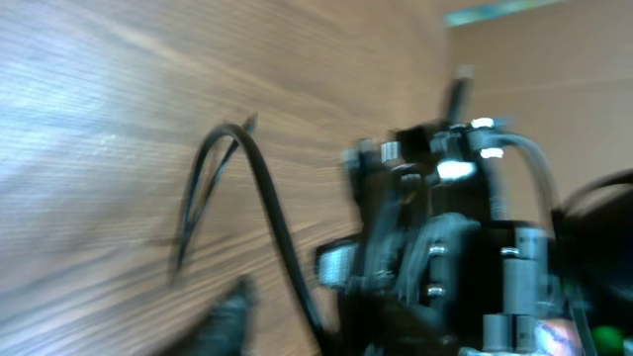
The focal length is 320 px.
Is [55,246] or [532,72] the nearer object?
[55,246]

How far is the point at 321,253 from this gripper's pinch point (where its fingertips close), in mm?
76

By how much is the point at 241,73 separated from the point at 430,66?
25.36 inches

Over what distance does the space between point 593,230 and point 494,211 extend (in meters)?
0.061

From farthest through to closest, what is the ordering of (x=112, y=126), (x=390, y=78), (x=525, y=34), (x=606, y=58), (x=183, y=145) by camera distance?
(x=525, y=34) > (x=606, y=58) > (x=390, y=78) > (x=183, y=145) > (x=112, y=126)

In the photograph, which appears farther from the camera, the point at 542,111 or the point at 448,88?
the point at 448,88

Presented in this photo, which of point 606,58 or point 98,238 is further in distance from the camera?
point 606,58

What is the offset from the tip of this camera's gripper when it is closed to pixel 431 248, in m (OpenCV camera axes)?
(0.060, 0.003, 0.072)

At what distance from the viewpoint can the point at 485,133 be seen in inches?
7.61

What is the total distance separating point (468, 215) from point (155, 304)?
0.800ft

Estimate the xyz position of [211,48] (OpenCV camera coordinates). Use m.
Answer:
(-0.098, -0.119, 0.294)

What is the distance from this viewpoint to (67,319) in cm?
21.1

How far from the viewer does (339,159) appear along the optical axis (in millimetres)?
481

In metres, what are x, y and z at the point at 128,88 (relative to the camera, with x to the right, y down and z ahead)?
(-0.141, -0.067, 0.238)

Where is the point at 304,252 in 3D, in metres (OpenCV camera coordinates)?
(-0.017, 0.096, 0.417)

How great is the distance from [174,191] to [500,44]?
96.5 centimetres

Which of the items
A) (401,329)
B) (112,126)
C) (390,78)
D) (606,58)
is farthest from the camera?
(606,58)

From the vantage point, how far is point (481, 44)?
91.9 centimetres

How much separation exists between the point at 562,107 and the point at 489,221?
0.838m

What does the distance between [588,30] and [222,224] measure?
97.7 cm

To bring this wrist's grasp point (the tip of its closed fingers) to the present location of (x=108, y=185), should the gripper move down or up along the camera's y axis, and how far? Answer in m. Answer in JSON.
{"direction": "up", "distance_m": 0.029}

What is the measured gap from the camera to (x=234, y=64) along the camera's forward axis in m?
0.317

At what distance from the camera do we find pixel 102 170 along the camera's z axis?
0.225 meters

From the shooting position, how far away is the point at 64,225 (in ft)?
0.684

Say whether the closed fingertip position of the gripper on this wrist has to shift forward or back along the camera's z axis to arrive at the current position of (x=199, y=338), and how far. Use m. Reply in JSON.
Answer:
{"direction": "back", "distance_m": 0.037}

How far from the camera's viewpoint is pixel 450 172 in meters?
0.185

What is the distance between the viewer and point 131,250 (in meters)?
0.243
